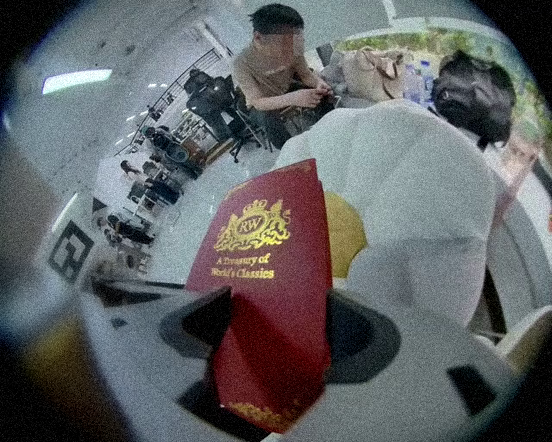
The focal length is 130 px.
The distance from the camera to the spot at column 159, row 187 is 2.150 m.
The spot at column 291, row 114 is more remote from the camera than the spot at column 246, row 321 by 0.732 m.
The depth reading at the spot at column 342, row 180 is 0.449 m.
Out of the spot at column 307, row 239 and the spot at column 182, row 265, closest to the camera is the spot at column 307, row 239.
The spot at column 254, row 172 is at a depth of 1.274 m.
